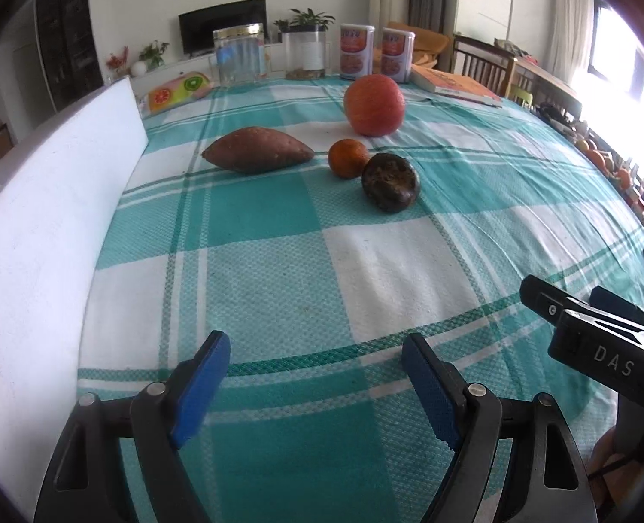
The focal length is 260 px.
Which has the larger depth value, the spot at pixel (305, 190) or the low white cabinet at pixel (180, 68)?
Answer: the low white cabinet at pixel (180, 68)
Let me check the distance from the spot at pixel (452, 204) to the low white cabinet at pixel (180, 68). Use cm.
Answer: 285.3 centimeters
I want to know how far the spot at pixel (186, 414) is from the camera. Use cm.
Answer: 6.2 centimeters
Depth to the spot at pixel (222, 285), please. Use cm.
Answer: 14.1 centimeters
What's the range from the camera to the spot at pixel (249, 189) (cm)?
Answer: 19.5 centimeters
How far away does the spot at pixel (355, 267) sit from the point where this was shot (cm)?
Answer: 15.0 centimeters
